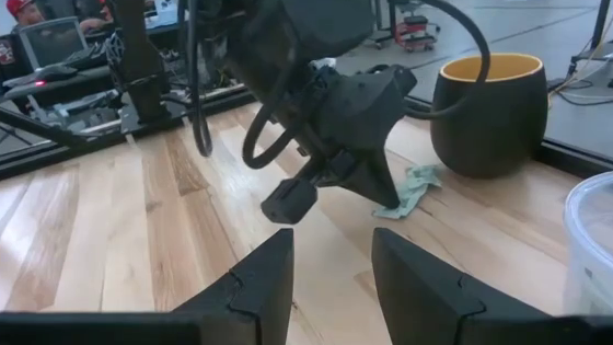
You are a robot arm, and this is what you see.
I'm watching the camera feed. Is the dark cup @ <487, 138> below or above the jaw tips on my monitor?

above

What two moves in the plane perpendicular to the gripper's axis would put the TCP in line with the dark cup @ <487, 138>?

right: 16.1 centimeters, down: 2.2 centimeters

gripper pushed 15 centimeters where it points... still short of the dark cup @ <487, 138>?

yes

